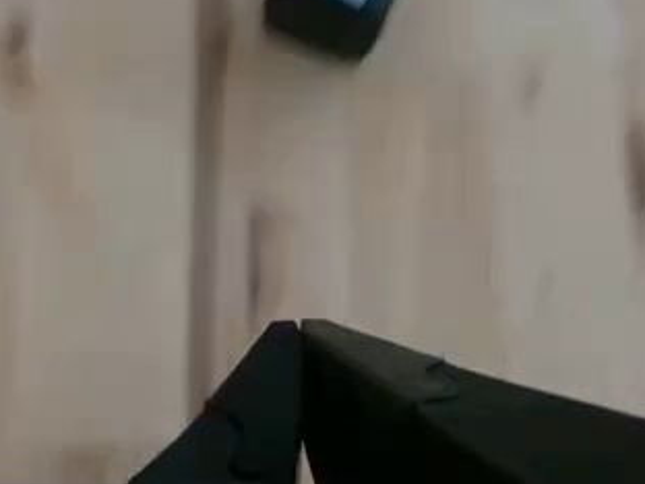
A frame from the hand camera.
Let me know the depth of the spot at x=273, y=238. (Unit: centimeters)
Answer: 18.8
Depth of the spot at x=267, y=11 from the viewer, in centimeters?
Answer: 19.0
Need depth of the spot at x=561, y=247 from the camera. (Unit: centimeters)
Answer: 20.9
